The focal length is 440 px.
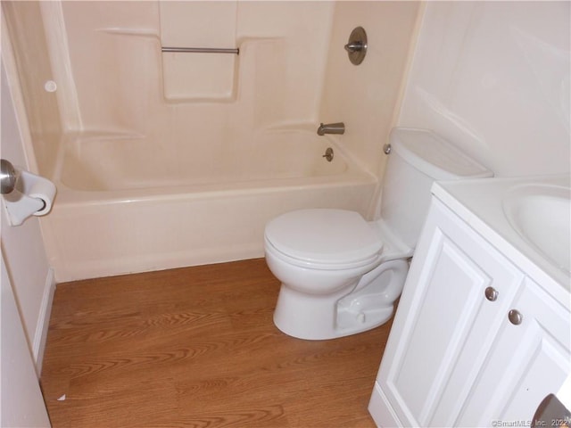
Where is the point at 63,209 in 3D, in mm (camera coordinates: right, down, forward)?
(-843, -15, 1666)

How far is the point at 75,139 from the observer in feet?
7.15

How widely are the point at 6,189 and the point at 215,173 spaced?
1.72m

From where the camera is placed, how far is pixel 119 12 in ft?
6.86

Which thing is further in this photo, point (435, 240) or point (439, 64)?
point (439, 64)

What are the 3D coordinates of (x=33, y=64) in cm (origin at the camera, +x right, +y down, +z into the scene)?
(-99, -59, 172)

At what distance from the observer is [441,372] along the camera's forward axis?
1.08 m

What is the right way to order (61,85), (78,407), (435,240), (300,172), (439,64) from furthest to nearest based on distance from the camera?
(300,172)
(61,85)
(439,64)
(78,407)
(435,240)

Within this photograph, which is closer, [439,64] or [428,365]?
[428,365]

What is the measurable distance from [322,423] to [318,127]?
1.49 meters

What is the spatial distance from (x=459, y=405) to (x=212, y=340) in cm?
93

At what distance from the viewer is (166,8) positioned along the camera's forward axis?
2.13 m

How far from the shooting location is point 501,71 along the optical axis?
136cm

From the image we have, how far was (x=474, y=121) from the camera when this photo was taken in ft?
4.86

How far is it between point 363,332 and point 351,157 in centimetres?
87

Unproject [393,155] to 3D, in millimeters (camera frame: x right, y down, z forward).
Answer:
(392, -211, 1584)

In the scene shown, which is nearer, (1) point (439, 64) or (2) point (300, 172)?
(1) point (439, 64)

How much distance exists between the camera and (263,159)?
2.59 metres

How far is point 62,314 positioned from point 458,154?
5.19 feet

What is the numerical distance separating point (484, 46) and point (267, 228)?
94cm

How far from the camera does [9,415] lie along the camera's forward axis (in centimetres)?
81

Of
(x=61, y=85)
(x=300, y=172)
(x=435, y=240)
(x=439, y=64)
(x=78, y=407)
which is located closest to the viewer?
(x=435, y=240)

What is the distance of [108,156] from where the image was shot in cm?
227
